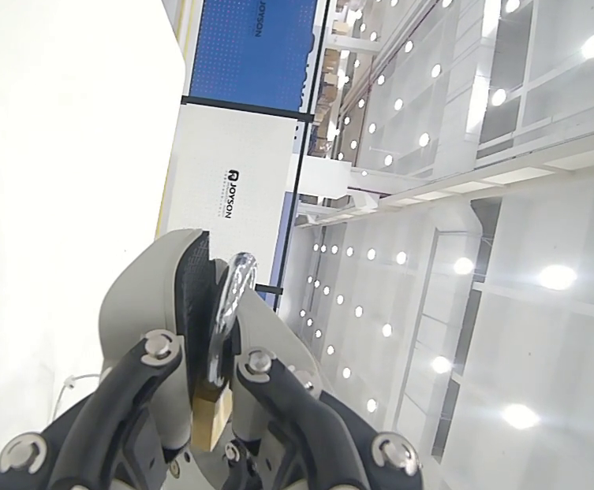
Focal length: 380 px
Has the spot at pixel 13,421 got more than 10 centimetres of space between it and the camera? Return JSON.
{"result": true}
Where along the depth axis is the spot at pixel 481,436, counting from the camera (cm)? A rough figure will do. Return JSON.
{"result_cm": 508}
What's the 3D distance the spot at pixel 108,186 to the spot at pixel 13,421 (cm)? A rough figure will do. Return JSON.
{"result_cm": 24}
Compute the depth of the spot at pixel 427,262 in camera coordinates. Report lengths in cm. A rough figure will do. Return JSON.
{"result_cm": 642}
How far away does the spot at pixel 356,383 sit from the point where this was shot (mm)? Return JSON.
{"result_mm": 7196}
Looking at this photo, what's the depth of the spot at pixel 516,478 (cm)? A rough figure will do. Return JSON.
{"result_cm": 461}
